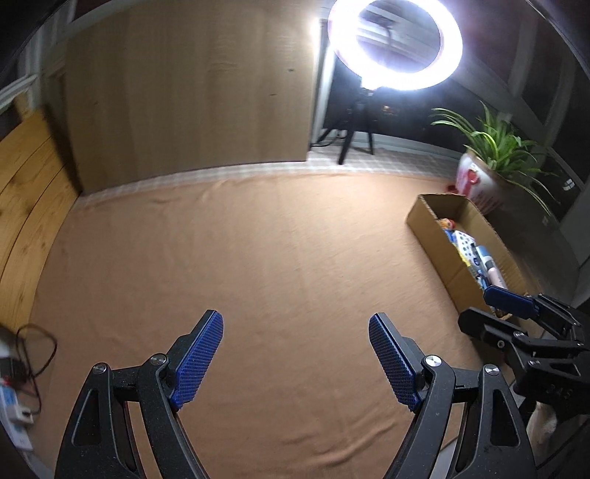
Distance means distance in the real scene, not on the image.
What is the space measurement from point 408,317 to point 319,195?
25.8 centimetres

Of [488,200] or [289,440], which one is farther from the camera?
[488,200]

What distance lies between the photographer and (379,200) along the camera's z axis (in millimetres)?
421

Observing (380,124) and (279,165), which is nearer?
(279,165)

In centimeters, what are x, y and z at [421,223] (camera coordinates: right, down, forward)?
(22.5, -5.0, 36.5)

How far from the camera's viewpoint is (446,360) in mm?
231

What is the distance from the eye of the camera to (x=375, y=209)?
1.318 ft

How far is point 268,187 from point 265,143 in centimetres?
11.4

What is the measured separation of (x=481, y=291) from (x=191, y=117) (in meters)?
0.58

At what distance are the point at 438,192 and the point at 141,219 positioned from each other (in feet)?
2.19

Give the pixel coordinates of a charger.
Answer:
(18,372)

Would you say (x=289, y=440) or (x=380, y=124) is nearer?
(x=289, y=440)

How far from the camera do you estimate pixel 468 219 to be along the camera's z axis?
400 millimetres

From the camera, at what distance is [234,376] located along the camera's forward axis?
8.10 inches

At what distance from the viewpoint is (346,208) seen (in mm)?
391

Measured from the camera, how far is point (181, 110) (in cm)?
32.9

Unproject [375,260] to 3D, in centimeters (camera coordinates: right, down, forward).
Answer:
(11.8, 1.4, 32.6)

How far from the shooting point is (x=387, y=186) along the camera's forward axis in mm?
462
